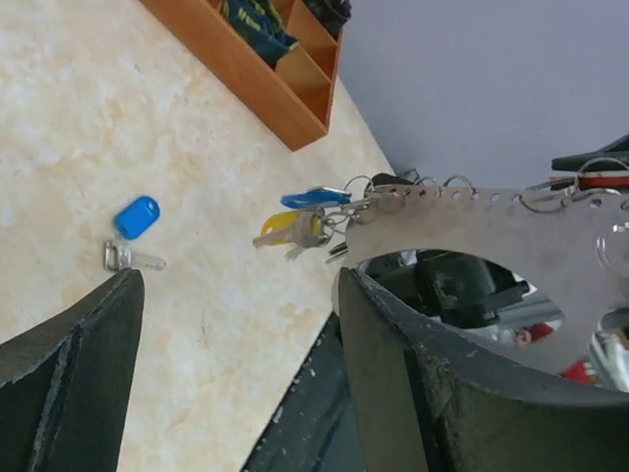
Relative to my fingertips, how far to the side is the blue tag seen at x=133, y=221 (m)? left 0.079
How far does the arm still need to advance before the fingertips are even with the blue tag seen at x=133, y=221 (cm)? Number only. 15.7
